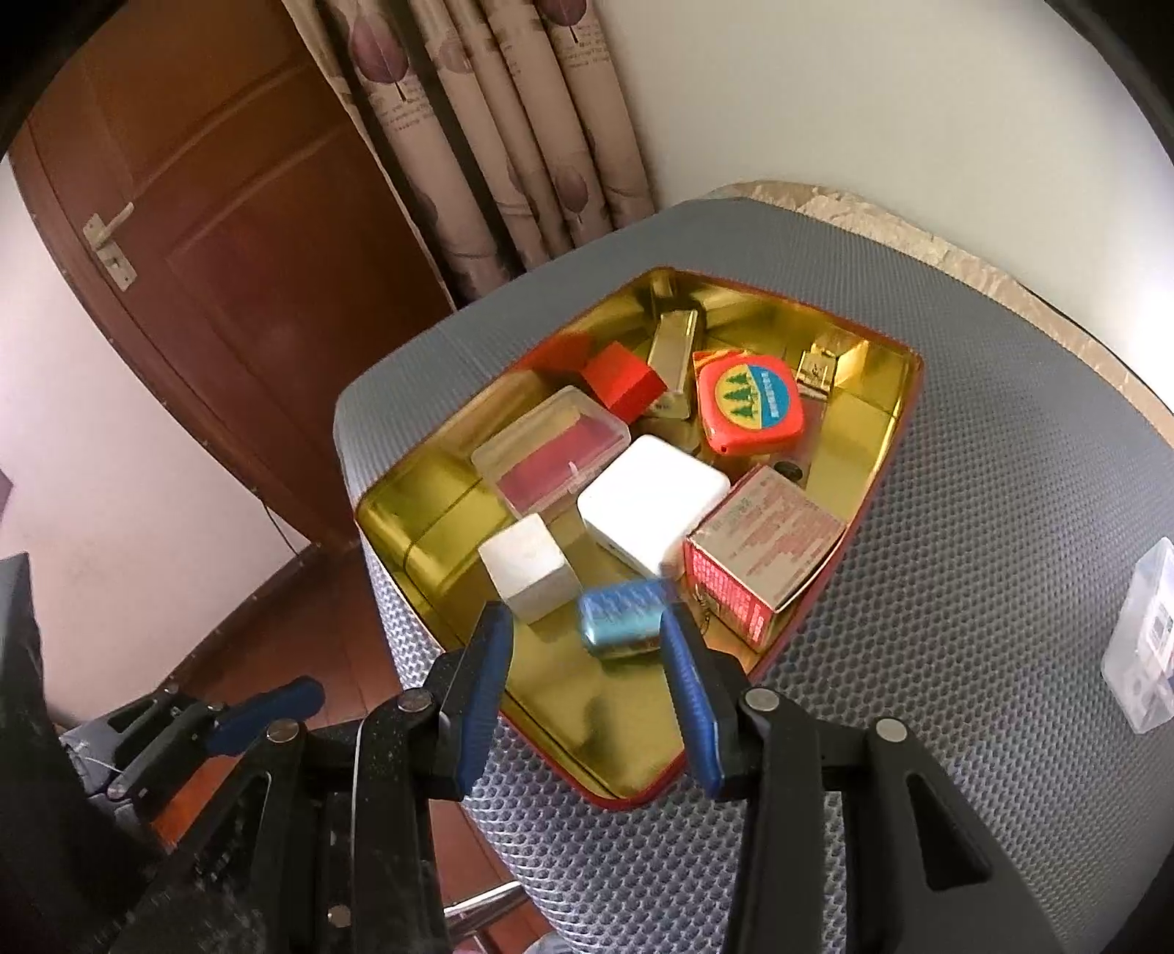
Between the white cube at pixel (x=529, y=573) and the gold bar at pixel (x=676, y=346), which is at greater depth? The gold bar.
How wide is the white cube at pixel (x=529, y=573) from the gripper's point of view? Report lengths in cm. 3.0 centimeters.
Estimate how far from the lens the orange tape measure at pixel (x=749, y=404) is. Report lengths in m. 0.194 meters.
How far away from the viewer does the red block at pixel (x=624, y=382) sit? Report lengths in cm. 23.4 centimeters.
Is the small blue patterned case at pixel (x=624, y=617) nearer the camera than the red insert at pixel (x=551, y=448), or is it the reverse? The small blue patterned case.
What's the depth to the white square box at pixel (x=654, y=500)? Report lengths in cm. 18.0 centimeters.
